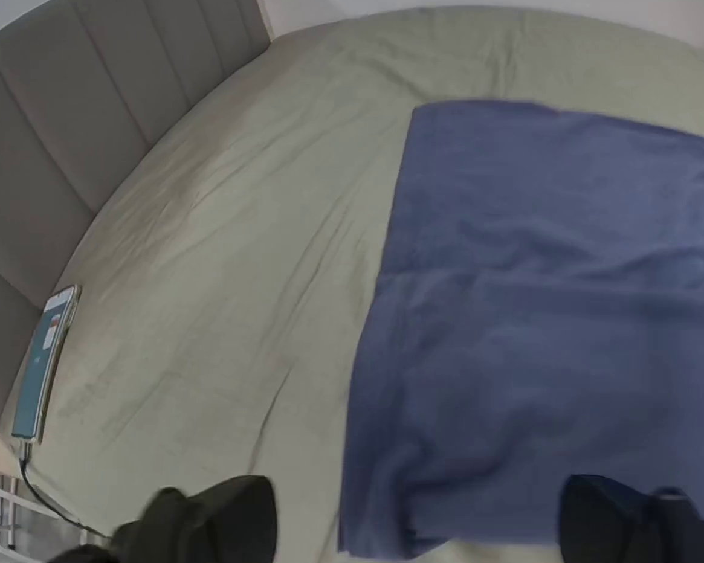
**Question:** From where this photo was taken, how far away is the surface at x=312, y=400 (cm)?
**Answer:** 17.0 centimeters.

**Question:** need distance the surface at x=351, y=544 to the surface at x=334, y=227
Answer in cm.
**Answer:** 19.8 centimeters.

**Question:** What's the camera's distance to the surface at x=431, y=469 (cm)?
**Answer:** 13.5 centimeters.

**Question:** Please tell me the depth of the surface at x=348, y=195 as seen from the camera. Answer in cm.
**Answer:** 26.6 centimeters.

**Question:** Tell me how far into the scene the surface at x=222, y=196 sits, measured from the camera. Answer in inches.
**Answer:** 12.6 inches.

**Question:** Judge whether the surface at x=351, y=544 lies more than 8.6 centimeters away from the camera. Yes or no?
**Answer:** Yes.

